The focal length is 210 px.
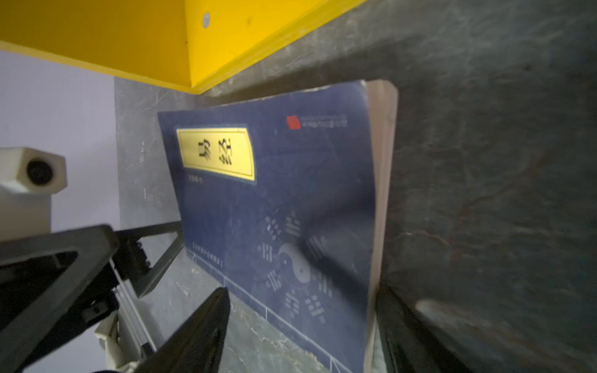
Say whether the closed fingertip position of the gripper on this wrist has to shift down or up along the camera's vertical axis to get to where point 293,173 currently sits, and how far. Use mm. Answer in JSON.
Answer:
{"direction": "up", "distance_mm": 53}

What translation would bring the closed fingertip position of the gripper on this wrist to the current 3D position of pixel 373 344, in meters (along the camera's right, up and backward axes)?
(0.036, -0.023, -0.005)

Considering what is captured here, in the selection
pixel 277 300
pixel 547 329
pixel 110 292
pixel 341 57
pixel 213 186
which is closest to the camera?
pixel 547 329

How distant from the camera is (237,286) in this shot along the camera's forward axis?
0.504 feet

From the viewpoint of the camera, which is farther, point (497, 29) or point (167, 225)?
point (167, 225)

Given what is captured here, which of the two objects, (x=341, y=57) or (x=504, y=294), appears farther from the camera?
(x=341, y=57)

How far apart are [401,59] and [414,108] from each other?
1.9cm

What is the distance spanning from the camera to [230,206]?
0.138m

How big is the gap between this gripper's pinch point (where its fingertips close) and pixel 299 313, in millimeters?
26

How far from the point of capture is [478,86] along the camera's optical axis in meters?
0.070

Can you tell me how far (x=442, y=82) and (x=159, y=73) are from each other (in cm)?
17.8

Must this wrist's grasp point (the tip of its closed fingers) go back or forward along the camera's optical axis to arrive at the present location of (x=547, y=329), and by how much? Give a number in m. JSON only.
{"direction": "back", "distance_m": 0.029}

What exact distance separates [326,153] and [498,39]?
6.4 centimetres

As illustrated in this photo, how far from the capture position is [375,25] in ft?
0.290

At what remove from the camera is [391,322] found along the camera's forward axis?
78mm

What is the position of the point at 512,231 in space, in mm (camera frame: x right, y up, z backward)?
(69, -16, -68)

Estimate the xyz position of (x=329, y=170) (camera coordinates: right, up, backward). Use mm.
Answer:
(11, 3, -84)

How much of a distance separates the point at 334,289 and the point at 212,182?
0.101 metres

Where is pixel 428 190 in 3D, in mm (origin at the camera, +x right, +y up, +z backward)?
(50, -4, -82)

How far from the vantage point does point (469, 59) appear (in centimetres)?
7.1

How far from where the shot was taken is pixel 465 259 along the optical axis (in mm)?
76

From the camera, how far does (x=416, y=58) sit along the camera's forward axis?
0.263 feet

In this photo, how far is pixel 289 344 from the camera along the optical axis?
0.458ft

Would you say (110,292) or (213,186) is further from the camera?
(110,292)

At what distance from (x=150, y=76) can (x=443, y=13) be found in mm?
176

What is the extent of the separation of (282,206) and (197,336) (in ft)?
0.190

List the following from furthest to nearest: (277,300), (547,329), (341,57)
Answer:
(277,300) → (341,57) → (547,329)
